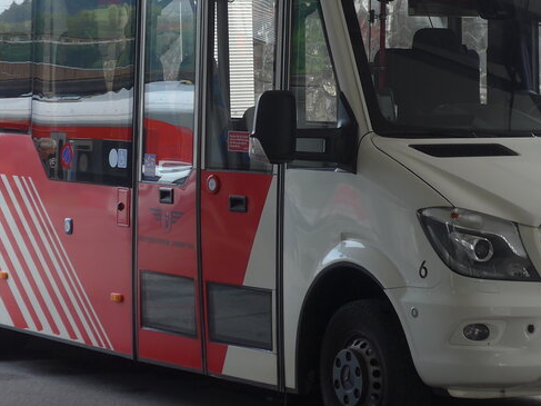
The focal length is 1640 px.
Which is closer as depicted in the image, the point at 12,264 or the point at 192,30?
the point at 192,30

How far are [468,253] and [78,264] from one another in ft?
11.1

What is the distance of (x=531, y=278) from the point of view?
7.46 meters

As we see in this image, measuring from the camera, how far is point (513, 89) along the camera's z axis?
330 inches

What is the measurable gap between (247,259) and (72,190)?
1879mm

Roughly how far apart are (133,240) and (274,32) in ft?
5.64

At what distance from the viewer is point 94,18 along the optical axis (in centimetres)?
1005

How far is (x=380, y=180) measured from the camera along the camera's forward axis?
7802 millimetres

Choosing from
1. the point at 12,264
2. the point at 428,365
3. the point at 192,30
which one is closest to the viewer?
the point at 428,365

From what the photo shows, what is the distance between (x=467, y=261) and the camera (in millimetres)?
7478

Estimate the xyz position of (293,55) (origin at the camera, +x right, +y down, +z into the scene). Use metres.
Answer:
(0.12, -0.77, 8.47)

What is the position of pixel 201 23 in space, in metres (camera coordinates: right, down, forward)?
(-0.38, -1.00, 9.10)

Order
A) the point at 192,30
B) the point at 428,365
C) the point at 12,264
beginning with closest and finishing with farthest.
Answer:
1. the point at 428,365
2. the point at 192,30
3. the point at 12,264

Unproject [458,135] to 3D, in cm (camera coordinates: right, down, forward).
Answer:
(93, -34, 810)

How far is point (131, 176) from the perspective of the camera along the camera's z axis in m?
9.60

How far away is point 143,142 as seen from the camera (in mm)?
9507

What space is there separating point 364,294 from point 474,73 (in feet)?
4.12

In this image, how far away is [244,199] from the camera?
28.5 feet

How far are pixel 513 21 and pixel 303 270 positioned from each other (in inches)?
67.6

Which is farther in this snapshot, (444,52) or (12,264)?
(12,264)

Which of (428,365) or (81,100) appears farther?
(81,100)

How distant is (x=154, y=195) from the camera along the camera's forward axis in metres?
9.41

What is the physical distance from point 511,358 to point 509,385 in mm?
131
